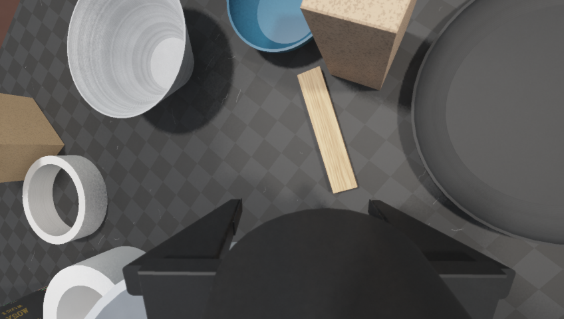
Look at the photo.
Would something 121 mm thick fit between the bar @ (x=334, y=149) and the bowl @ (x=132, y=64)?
No
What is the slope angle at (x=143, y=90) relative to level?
59 deg
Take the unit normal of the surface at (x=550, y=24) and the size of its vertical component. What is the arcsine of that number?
90 deg
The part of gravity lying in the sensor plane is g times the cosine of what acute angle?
73 deg
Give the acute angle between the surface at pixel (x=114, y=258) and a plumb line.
0 deg
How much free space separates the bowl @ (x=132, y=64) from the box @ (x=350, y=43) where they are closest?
94 mm
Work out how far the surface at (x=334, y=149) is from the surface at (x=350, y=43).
91 mm
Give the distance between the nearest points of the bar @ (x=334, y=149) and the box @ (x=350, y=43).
6 mm
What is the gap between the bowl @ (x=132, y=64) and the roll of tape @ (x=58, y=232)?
92 mm
